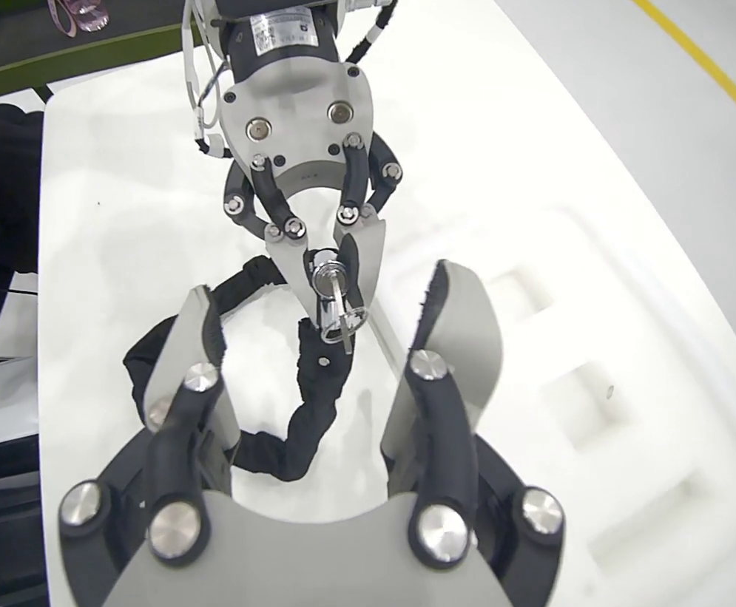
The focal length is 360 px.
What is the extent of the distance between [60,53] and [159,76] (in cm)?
42.9

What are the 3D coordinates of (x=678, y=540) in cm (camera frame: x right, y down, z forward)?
(20.7, 15.7, 24.2)

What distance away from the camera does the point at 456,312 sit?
0.089 meters

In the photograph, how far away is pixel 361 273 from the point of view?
0.165 meters

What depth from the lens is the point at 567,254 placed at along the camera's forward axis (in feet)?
1.008

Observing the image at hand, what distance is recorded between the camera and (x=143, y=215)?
33.2cm

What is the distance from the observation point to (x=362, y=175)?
163mm

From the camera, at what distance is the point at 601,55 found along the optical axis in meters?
1.317

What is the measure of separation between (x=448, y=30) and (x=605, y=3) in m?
1.632

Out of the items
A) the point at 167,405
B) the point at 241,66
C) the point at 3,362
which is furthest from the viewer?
the point at 3,362

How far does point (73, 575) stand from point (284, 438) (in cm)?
23.2

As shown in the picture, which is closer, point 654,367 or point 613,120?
point 654,367

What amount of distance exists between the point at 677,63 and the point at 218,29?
191.4 cm

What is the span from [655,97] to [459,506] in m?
1.753

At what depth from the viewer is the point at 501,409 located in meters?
0.264

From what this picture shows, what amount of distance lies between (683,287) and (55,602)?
58.4 cm

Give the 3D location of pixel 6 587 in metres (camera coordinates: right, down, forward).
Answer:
(-0.546, 0.440, 0.438)

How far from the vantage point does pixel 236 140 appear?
0.155 m

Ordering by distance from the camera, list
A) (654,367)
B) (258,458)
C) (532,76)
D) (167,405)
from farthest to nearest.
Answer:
(532,76) → (654,367) → (258,458) → (167,405)

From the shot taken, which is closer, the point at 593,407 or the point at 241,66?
the point at 241,66

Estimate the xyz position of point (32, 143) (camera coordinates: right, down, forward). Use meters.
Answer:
(-0.408, -0.195, 0.358)

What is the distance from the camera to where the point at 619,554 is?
0.239m

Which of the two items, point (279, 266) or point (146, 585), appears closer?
point (146, 585)
